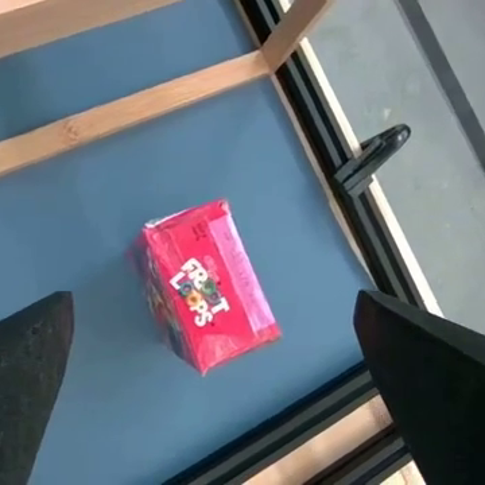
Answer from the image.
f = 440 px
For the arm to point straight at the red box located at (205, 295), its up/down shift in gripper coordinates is 4 cm down.
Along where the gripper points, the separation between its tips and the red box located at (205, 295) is 8 cm.
